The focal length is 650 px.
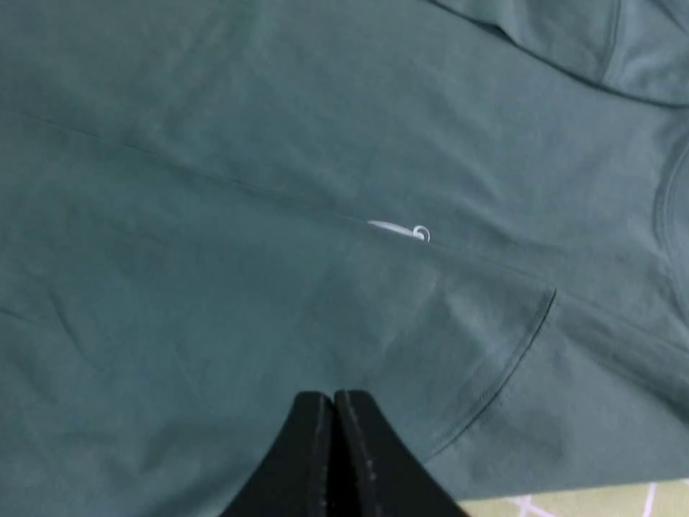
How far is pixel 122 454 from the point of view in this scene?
10.68 inches

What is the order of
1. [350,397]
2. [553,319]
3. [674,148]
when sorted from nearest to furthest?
[350,397], [553,319], [674,148]

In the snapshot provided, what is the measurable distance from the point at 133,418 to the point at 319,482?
0.714 ft

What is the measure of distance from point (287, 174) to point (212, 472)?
0.148 metres

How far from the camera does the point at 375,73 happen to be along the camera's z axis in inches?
14.32

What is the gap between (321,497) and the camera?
0.080 meters

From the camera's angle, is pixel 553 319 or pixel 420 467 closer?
pixel 420 467

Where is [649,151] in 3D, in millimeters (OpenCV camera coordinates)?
(163, -57, 360)

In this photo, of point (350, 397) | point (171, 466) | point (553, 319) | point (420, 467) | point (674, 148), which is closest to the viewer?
point (420, 467)

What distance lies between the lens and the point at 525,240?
0.328 meters

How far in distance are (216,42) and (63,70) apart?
0.272 feet

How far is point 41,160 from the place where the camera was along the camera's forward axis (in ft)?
1.051

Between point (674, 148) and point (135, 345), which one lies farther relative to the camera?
point (674, 148)

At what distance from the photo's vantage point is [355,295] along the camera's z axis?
30.8 centimetres

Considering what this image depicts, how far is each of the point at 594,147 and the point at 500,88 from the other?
0.060m

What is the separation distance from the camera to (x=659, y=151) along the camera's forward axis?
36.0 centimetres

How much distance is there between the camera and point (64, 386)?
28.0cm

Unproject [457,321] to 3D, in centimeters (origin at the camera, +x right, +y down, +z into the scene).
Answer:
(5.3, 3.0, 30.8)

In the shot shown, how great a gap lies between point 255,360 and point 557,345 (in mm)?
140

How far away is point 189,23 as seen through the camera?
36.4cm

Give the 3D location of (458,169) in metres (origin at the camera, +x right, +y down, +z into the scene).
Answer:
(0.059, -0.046, 0.343)

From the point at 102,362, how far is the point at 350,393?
0.203m

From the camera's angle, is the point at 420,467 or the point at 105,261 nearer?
the point at 420,467
